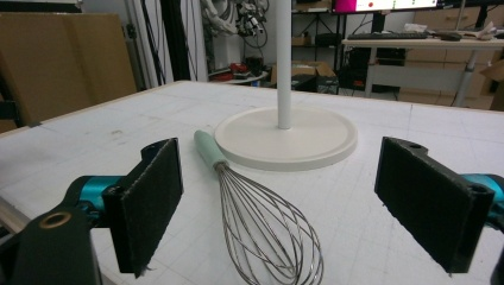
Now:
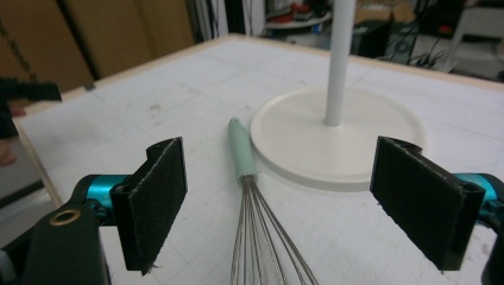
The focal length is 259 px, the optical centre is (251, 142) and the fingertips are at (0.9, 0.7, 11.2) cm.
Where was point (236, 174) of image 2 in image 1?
[208, 167]
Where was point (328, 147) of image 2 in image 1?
[284, 142]
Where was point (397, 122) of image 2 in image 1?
[335, 124]
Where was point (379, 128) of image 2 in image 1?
[322, 128]
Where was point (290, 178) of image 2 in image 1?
[256, 167]
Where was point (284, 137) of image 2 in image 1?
[246, 139]
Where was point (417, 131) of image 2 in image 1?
[350, 128]
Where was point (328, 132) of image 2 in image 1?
[282, 133]
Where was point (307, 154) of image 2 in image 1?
[267, 148]
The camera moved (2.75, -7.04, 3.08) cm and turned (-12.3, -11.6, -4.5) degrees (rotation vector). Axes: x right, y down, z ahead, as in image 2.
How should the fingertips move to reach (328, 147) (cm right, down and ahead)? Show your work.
Same point in image 1: (284, 142)
Lens distortion: small
Corrected for the turn = (284, 142) rotated by (12.3, 11.6, 4.5) degrees = (343, 89)
Disparity in y = 89 - 147 = -58 px
Pixels from centre = 89 - 142 = -53 px
Depth = (focal length * move down - pixels from centre * move ahead) / disparity = (259 * (-7.04) - (-53) * 3.08) / (-58) = (-1823.36 - (-163.24)) / (-58) = -1660.12 / (-58) = 28.6 cm
Right of the camera = (x - centre x) * depth / focal length = (328 - 251) * 28.6 / 259 = 8.5 cm
Down from the camera = (y - centre y) * depth / focal length = (147 - 142) * 28.6 / 259 = 0.6 cm
Offset = (right, down, depth) - fingertips = (8.5, 0.6, 28.6) - (0.9, 0.7, 11.2) = (7.6, -0.1, 17.4) cm
Would the fingertips close on that exact spot? no
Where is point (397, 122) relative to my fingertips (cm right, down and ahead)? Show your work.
Same point in image 1: (335, 124)
Lens distortion: small
Corrected for the turn = (335, 124) rotated by (12.3, 11.6, 4.5) degrees = (407, 72)
Disparity in y = 72 - 122 = -50 px
Pixels from centre = 72 - 142 = -70 px
Depth = (focal length * move down - pixels from centre * move ahead) / disparity = (259 * (-7.04) - (-70) * 3.08) / (-50) = (-1823.36 - (-215.6)) / (-50) = -1607.76 / (-50) = 32.2 cm
Right of the camera ~ 18.3 cm
Down from the camera ~ -2.4 cm
Offset = (right, down, depth) - fingertips = (18.3, -2.4, 32.2) - (0.9, 0.7, 11.2) = (17.4, -3.1, 21.0) cm
Would the fingertips close on that exact spot? no
